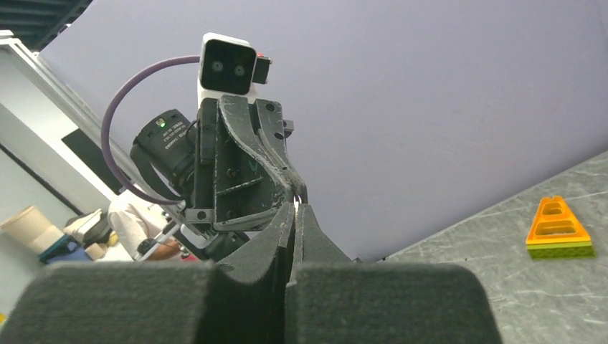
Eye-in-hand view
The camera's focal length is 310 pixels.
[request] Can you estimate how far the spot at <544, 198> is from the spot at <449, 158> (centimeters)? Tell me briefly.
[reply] Roughly 20.7 cm.
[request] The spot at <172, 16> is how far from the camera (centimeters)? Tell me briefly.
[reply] The spot at <172, 16> sits about 63.6 cm away.
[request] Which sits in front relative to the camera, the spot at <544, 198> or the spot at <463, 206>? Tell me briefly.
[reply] The spot at <544, 198> is closer to the camera.
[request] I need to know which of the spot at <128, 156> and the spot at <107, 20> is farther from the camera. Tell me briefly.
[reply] The spot at <128, 156>, I'd say.
